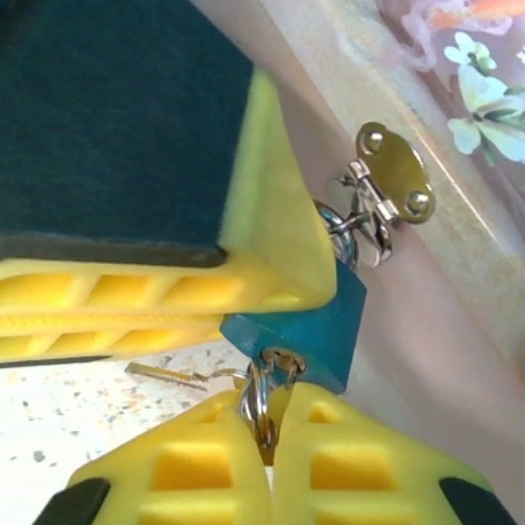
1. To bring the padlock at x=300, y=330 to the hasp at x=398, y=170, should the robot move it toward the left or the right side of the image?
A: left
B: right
B
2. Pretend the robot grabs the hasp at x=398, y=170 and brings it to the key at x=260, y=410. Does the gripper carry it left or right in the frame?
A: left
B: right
A
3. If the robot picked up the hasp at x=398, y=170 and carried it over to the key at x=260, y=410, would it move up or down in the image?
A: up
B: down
B
